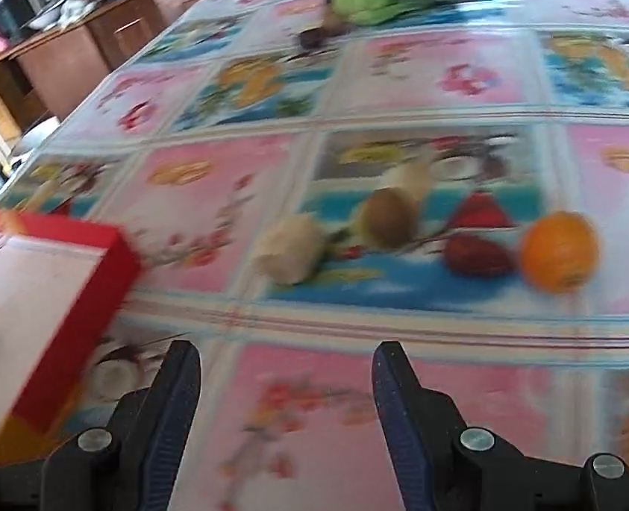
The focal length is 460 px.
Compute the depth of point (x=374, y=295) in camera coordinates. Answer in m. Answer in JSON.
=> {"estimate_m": 0.184}
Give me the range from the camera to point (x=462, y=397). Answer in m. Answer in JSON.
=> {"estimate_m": 0.145}
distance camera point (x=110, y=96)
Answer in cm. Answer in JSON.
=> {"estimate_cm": 41.4}
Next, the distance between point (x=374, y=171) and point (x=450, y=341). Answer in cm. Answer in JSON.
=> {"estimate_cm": 10.8}
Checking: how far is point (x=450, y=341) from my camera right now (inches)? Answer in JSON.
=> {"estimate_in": 6.3}
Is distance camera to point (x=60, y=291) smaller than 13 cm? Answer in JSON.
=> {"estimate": false}
